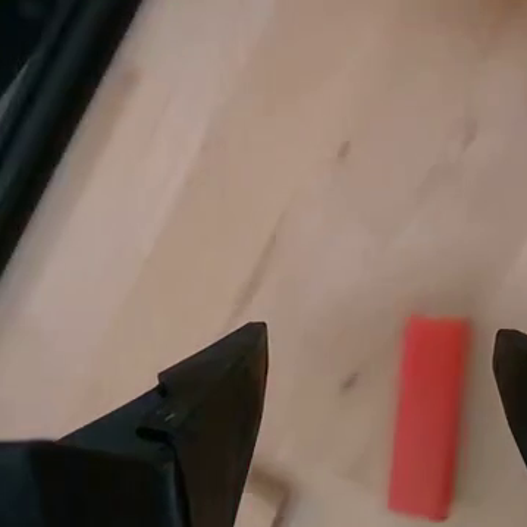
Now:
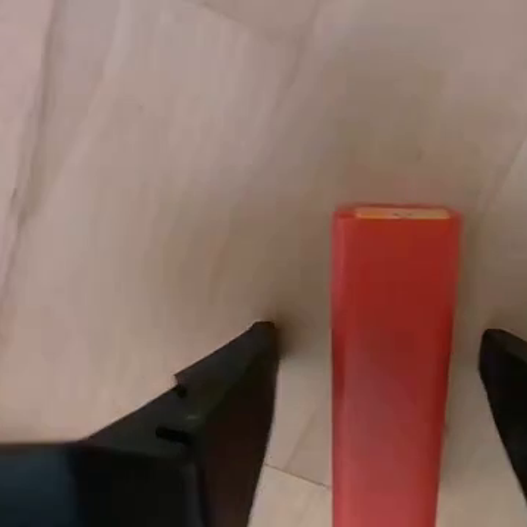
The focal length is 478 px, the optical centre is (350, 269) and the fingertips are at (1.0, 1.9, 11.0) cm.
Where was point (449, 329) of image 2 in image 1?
[458, 390]
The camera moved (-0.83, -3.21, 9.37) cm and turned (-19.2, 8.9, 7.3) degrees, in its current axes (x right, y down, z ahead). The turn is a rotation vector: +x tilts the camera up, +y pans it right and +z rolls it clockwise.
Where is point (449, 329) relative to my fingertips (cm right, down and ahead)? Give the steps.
Same point in image 1: (458, 390)
Lens distortion: small
Without the rotation = (458, 390) rotated by (19.2, -8.9, -7.3) degrees = (384, 217)
Parallax in y = 217 - 329 = -112 px
Pixels from centre = 217 - 269 = -52 px
Depth = (focal length · move down - pixels from centre · move ahead) / parallax = (478 · (-3.21) - (-52) · 9.37) / (-112) = (-1534.38 - (-487.24)) / (-112) = -1047.14 / (-112) = 9.3 cm
Right of the camera = (x - centre x) · depth / focal length = (449 - 350) · 9.3 / 478 = 1.9 cm
Down from the camera = (y - centre y) · depth / focal length = (329 - 269) · 9.3 / 478 = 1.2 cm
From the fingertips = (right, down, depth) - fingertips = (1.9, 1.2, 9.3) - (1.0, 1.9, 11.0) = (0.9, -0.7, -1.7) cm
If I closed now, would that point be between the fingertips? maybe
